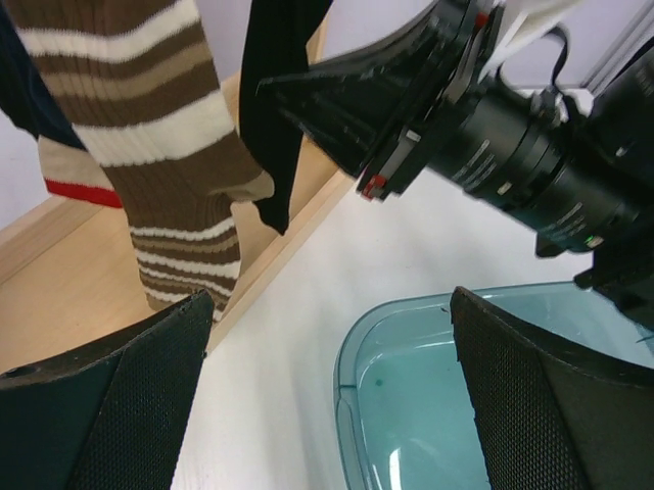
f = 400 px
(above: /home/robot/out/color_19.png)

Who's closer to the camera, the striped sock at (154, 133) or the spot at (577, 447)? The spot at (577, 447)
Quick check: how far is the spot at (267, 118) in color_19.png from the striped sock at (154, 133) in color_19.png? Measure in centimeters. 8.5 cm
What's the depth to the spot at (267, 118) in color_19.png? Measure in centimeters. 24.9 cm
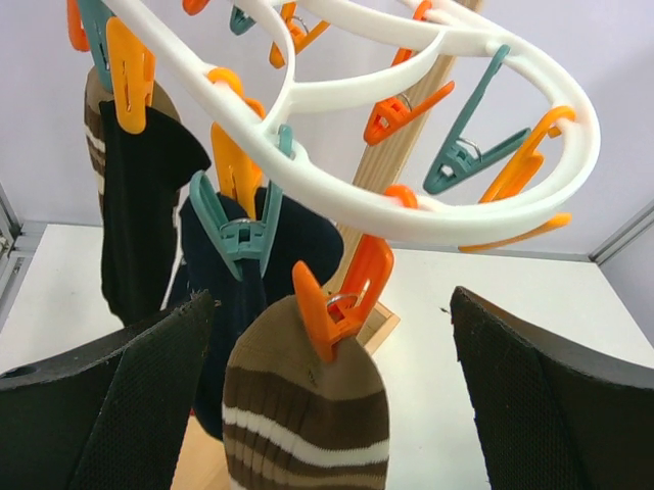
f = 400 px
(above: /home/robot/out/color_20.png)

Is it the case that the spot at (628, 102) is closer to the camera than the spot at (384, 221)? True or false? False
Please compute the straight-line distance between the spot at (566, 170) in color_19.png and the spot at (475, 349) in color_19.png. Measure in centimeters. 11.9 cm
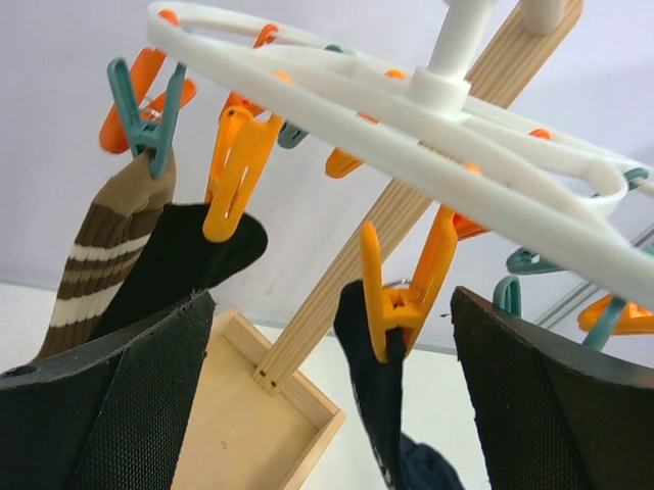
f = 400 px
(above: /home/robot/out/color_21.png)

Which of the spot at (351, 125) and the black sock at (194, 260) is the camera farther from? The black sock at (194, 260)
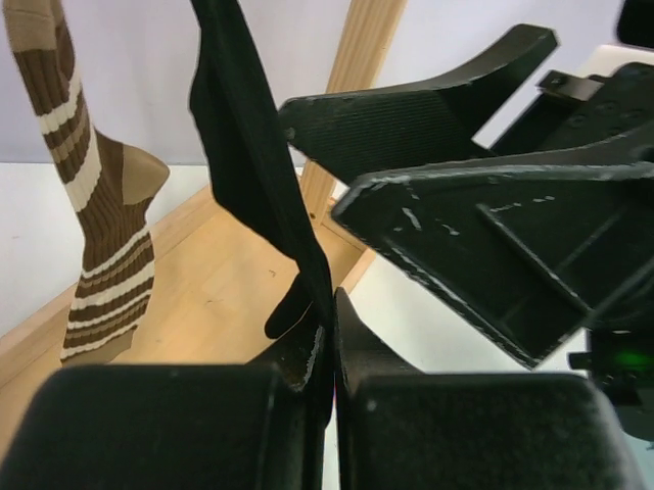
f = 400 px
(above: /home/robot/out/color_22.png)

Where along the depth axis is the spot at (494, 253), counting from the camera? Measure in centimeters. 10.8 cm
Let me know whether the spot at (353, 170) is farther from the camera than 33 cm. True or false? False
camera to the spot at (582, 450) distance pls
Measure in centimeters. 3.0 cm
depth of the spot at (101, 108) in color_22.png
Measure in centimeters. 52.2 cm
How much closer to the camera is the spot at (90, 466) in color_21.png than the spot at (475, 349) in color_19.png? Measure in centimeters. 4.6 cm
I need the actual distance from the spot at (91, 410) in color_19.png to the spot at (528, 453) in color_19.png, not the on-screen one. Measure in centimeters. 9.2 cm
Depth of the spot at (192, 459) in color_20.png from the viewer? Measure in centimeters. 45.9 cm
